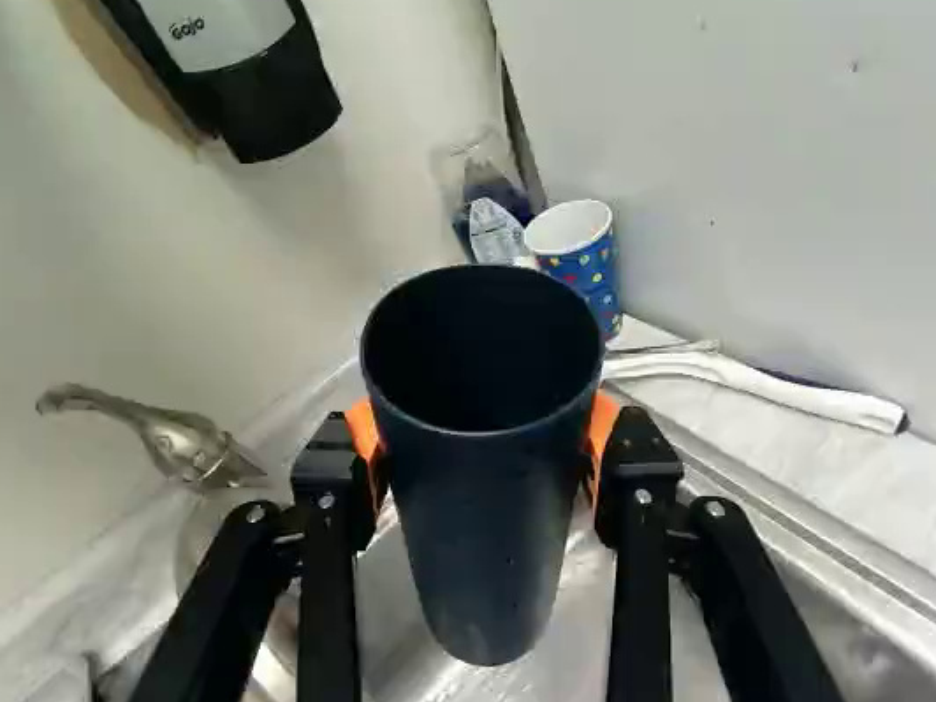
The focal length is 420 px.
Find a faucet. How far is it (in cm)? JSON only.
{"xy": [189, 447], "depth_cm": 30.9}
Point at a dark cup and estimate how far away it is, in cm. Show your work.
Pixel: (482, 354)
Edge pixels: (432, 631), (497, 265)
Apparent span = sqrt((497 - 432)**2 + (631 - 265)**2) = 372 px
Real span ~ 16.2 cm
Distance from the camera = focal length * real span / apparent span = 420 * 16.2 / 372 = 18.3 cm
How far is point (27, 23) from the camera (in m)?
0.264
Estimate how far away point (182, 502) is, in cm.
41.3
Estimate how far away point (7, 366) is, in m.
0.315
